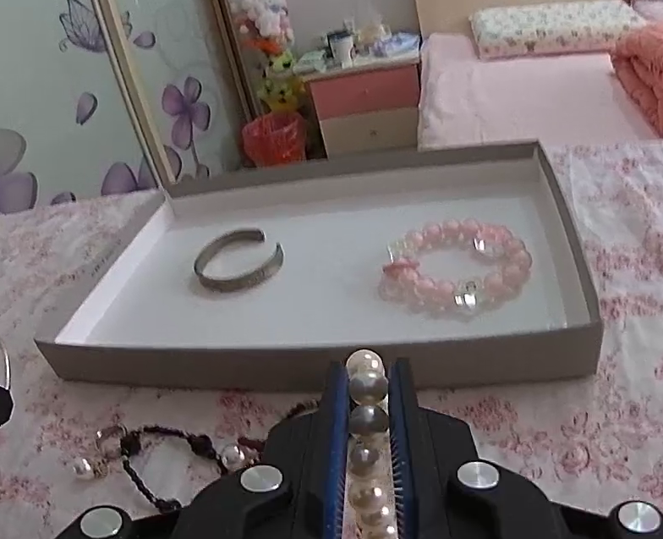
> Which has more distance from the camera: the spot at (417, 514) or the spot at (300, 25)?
The spot at (300, 25) is deeper.
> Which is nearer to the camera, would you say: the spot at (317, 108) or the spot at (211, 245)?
Closer: the spot at (211, 245)
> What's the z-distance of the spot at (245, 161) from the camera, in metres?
2.39m or so.
